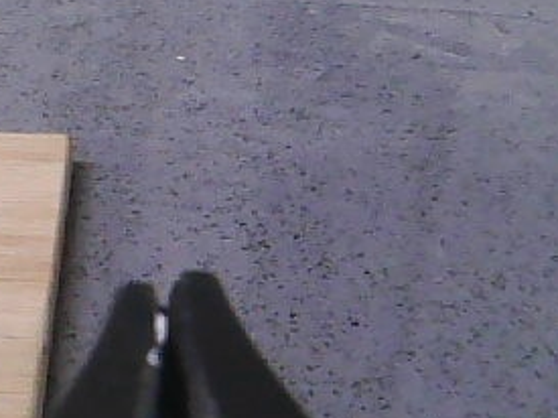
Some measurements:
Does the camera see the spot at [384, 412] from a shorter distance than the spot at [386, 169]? Yes.
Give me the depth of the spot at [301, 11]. 53.2 cm.
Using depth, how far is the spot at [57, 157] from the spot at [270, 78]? 13.3 cm.
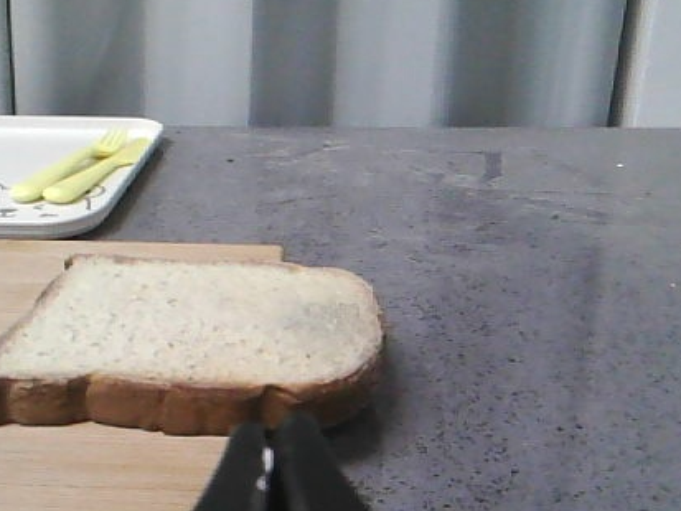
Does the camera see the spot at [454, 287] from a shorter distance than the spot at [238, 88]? Yes.
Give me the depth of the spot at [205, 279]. 34.0 cm.
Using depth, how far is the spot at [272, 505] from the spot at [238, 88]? 69.9 cm.
